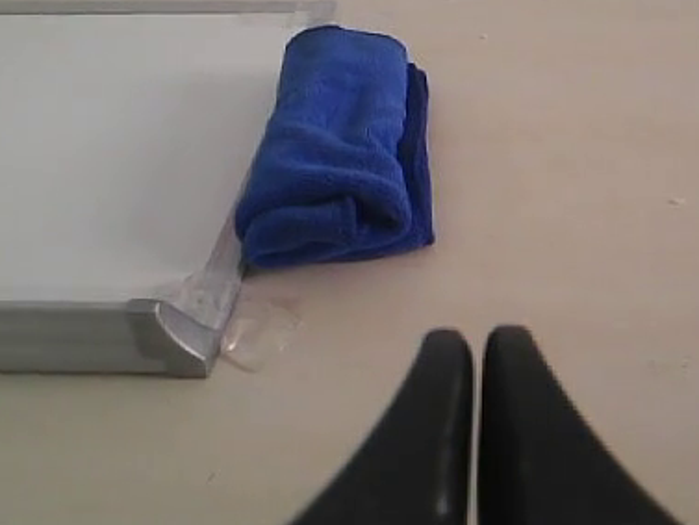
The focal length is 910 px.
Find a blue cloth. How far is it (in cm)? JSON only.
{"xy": [336, 192], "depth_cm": 38.0}
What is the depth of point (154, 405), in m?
0.335
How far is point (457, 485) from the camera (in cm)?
8.0
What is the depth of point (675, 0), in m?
0.583
